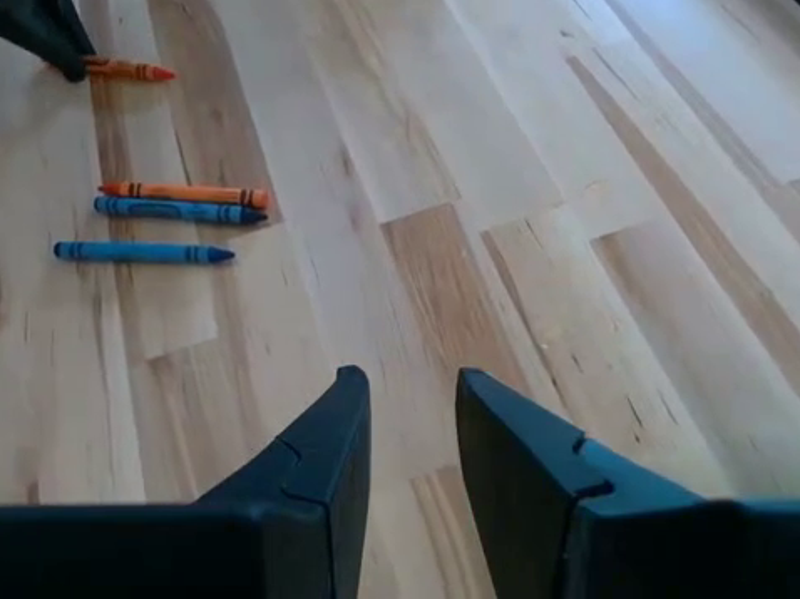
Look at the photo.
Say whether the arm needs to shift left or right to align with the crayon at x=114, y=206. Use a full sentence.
To grasp the crayon at x=114, y=206, the jaws have to slide left.
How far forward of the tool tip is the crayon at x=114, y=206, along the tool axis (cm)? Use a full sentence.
Projected onto the approach axis, the distance from the fingertips to the crayon at x=114, y=206 comes to 18.3 centimeters.
